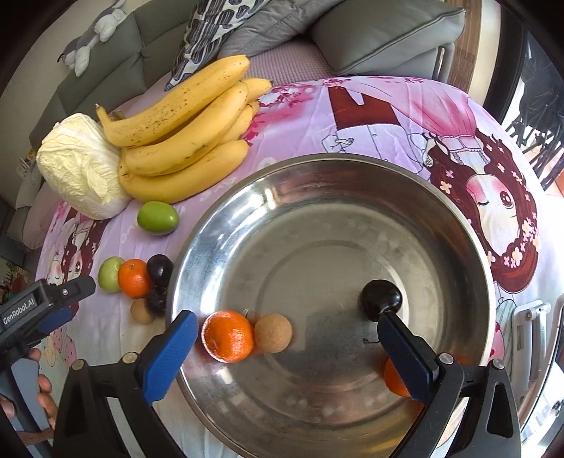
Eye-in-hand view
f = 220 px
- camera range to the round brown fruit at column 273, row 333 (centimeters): 13
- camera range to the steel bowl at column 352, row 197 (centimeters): 17
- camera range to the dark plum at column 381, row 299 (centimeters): 13
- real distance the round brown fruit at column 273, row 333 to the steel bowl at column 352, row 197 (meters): 0.12
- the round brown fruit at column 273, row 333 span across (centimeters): 3
